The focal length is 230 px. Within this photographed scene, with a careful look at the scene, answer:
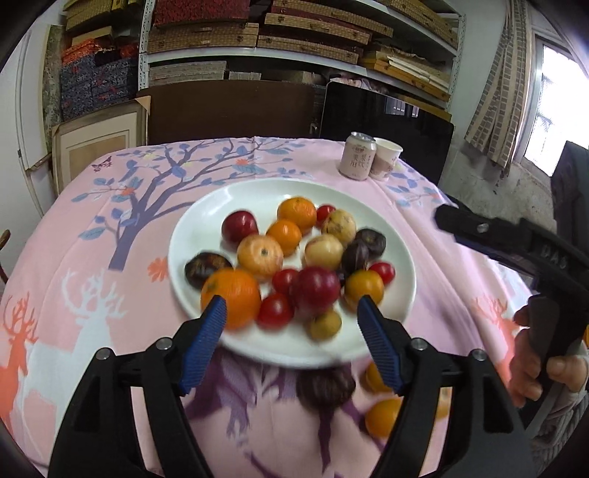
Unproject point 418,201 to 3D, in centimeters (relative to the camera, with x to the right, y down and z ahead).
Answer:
(26.3, -8.5, 41.0)

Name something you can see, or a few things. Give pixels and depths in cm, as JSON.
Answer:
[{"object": "white plate", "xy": [206, 220], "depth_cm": 24.5}, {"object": "paper cup", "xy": [387, 157], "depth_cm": 42.9}, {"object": "drink can", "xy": [357, 156], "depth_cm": 41.2}]

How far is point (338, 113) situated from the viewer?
975 mm

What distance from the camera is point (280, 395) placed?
0.473 feet

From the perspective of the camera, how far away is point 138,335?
154mm

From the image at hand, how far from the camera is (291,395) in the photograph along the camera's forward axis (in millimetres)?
145

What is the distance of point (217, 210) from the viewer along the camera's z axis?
26.2 centimetres

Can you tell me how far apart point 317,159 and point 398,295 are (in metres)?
0.380

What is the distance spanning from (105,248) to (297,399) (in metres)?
0.272

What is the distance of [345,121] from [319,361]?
44.77 inches

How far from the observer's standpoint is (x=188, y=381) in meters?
0.064

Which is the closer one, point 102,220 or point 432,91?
point 102,220

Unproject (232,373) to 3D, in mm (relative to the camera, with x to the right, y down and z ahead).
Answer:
(-46, 103, 152)

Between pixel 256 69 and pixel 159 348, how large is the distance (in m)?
1.291

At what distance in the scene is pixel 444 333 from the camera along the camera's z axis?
0.196 m

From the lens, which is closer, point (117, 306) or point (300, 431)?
point (300, 431)

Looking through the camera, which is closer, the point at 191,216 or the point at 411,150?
the point at 191,216

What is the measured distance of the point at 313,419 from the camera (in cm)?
13.1
